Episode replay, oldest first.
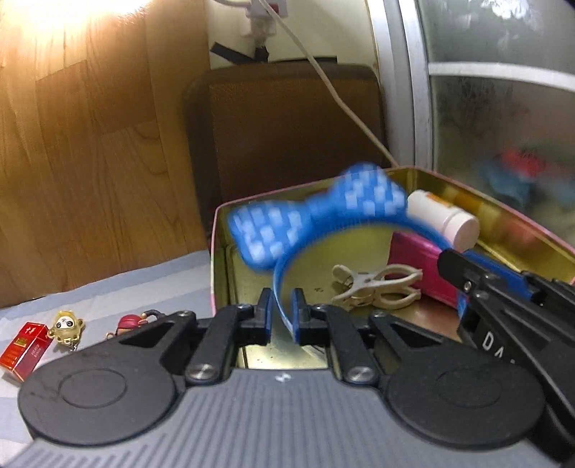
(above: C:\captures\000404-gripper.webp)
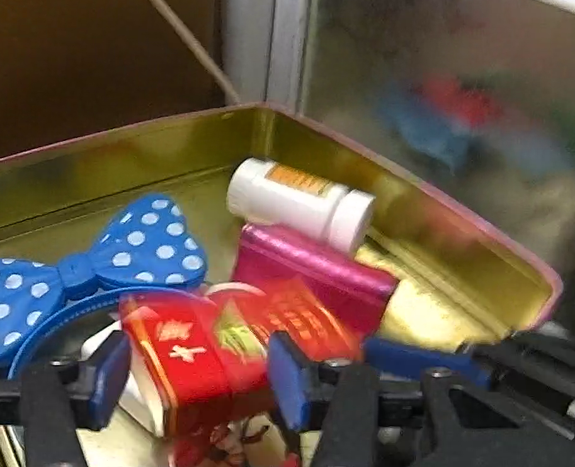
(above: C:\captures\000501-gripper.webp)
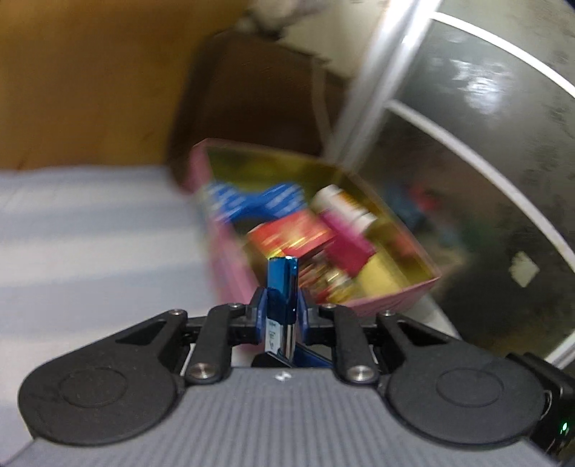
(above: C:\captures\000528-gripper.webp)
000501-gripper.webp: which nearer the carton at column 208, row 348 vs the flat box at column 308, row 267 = The carton
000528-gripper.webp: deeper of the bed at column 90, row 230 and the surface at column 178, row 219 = The surface at column 178, row 219
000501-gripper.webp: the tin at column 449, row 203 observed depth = 0.327 m
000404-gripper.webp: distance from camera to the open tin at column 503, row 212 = 0.222 m
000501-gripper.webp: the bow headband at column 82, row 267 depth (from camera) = 0.245 m
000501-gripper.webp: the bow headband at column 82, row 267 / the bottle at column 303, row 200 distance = 0.155 m
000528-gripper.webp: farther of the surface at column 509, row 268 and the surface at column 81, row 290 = The surface at column 509, row 268
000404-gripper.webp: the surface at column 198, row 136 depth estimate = 0.357 m
